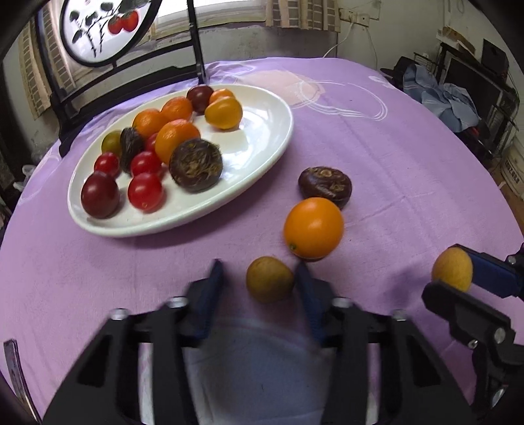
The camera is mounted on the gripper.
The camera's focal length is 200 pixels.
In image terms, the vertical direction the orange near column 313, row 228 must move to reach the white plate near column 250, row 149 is up.
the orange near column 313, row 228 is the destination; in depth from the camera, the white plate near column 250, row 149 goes closer
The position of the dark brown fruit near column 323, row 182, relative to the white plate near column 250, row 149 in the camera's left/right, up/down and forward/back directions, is 2.2 inches to the right, 1.5 inches down and 1.7 inches back.
